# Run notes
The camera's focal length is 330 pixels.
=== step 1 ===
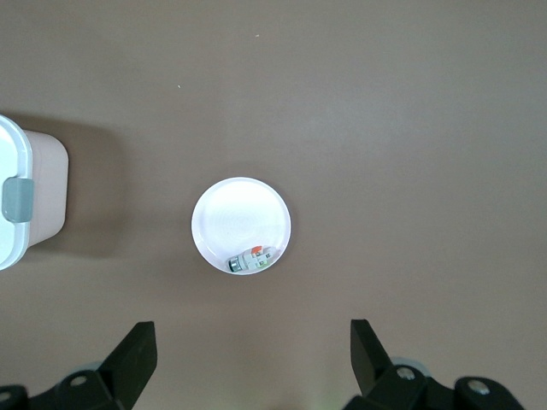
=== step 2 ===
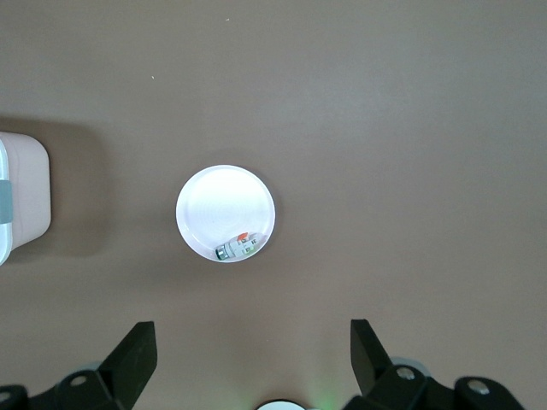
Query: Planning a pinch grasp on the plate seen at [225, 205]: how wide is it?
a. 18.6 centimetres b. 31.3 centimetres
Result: a
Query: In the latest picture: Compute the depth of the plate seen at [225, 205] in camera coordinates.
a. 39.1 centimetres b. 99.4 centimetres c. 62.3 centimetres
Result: c
